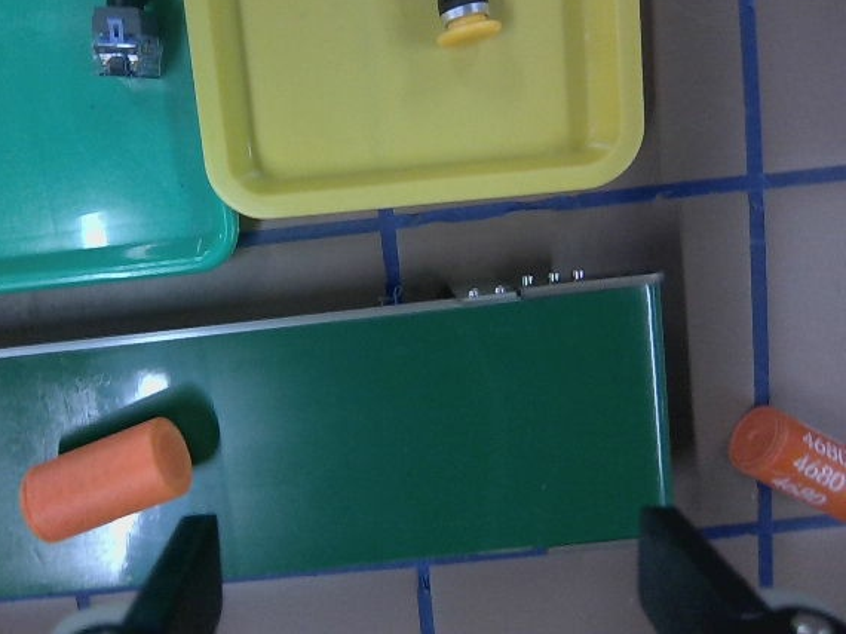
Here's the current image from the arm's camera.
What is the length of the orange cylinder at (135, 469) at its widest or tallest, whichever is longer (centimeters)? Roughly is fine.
around 10 centimeters
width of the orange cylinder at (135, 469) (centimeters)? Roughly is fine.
around 5 centimeters
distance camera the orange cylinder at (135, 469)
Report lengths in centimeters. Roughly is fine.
around 38 centimeters
